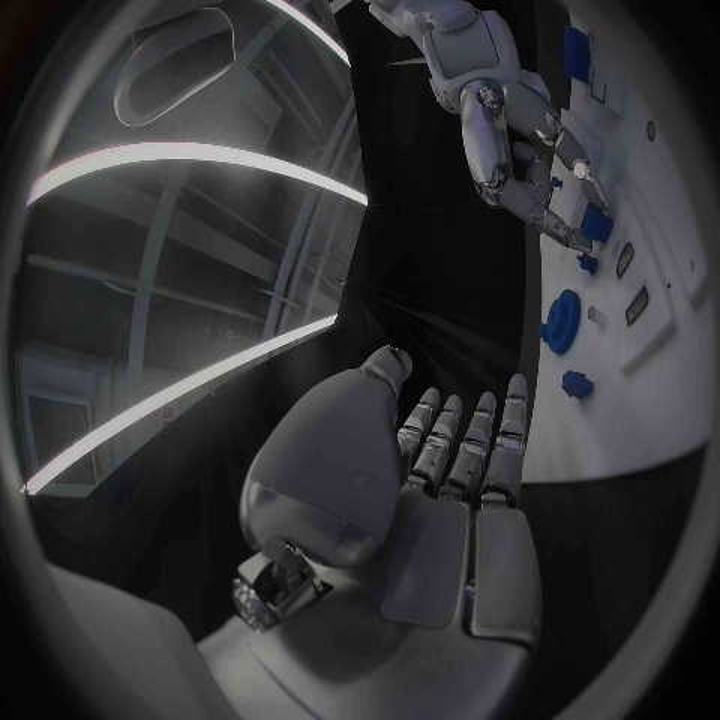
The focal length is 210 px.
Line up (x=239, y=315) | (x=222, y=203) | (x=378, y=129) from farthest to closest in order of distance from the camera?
(x=239, y=315) → (x=222, y=203) → (x=378, y=129)

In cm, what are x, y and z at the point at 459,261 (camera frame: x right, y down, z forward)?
(60.1, -50.0, 115.6)

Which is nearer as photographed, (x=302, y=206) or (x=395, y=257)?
(x=395, y=257)

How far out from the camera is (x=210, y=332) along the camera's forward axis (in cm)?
198.7

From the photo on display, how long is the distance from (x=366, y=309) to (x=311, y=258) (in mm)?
1693

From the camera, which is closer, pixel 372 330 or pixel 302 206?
pixel 372 330

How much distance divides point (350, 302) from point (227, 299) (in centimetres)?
151.8

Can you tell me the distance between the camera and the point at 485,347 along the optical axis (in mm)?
1002

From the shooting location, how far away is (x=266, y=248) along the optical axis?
2.23m

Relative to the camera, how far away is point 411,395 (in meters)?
0.98

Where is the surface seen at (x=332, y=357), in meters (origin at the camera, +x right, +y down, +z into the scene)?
(-0.202, -0.018, 1.309)

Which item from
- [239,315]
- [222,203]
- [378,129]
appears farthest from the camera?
[239,315]

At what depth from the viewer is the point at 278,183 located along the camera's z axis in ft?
6.74

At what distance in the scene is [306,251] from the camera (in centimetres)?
246.7

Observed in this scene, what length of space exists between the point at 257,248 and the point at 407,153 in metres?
1.88

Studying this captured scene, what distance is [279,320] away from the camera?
8.001 feet

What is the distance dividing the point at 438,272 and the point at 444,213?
14.53 inches

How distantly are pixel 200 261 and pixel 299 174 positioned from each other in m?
1.20

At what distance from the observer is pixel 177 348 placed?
5.532ft

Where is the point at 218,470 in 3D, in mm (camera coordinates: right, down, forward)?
(-524, 315, 594)

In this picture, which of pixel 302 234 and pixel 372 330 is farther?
pixel 302 234

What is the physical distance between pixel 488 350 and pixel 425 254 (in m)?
0.65

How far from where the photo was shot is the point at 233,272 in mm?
1930
